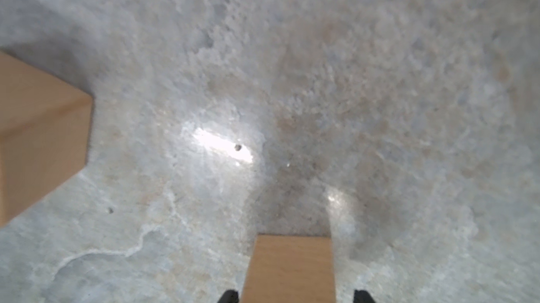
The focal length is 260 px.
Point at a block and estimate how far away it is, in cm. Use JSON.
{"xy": [18, 116], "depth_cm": 6.2}
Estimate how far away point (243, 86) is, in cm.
7.7
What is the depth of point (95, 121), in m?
0.085
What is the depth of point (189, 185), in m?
0.094
